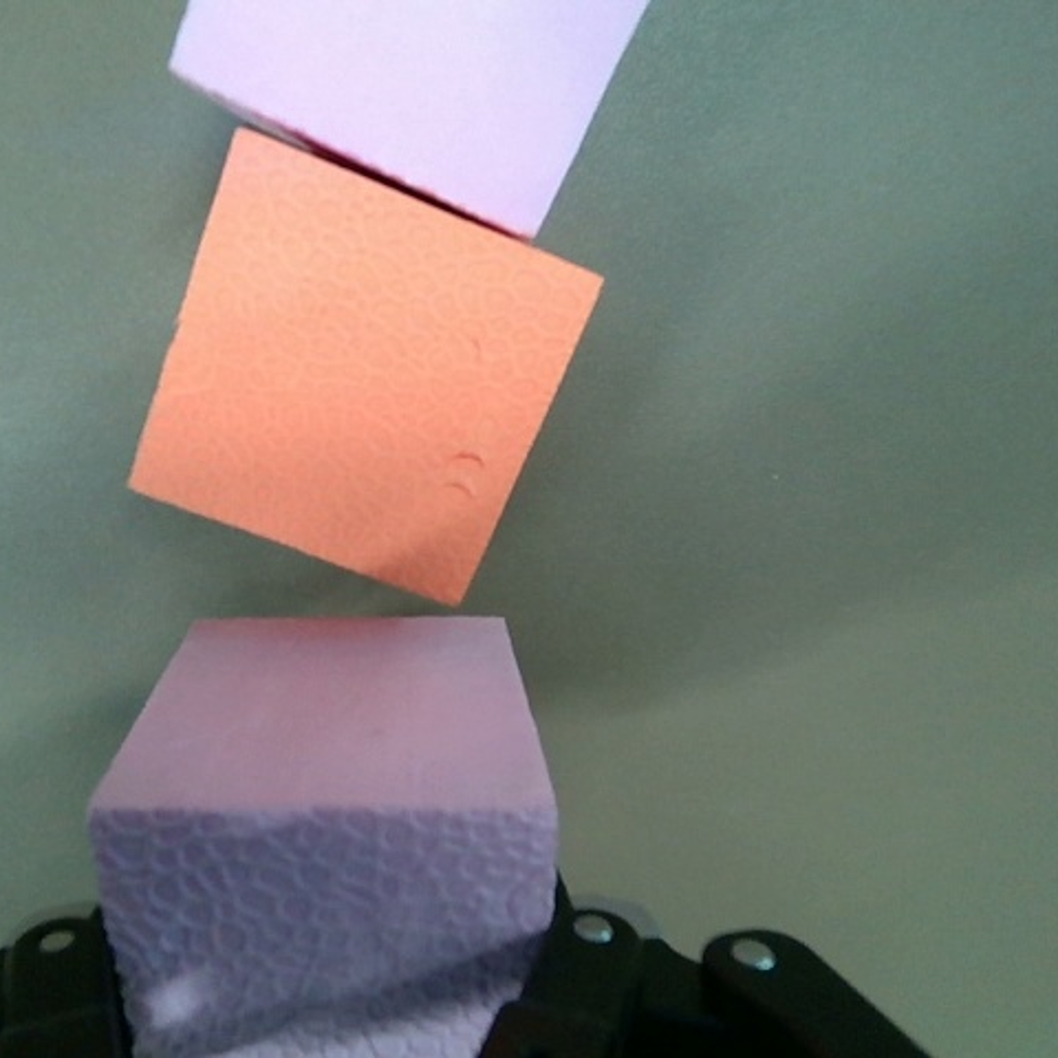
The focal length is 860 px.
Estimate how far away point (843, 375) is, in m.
0.192
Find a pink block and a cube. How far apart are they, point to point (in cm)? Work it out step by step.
Pink block: pixel (322, 805), depth: about 10.6 cm
Cube: pixel (366, 362), depth: about 13.4 cm
Gap in the image plane: about 6.1 cm
Depth gap = 13.4 - 10.6 = 2.8 cm
Straight-line distance = sqrt(gap in the image plane^2 + depth gap^2) = sqrt(6.1^2 + 2.8^2) = 6.7 cm
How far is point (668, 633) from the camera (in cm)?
21.4
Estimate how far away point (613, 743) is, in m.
0.224
